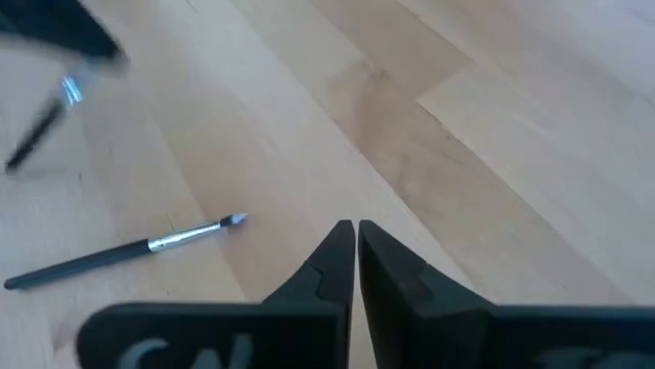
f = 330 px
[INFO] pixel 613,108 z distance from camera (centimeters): 18
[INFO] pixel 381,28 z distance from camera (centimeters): 23
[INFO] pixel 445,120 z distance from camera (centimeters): 19
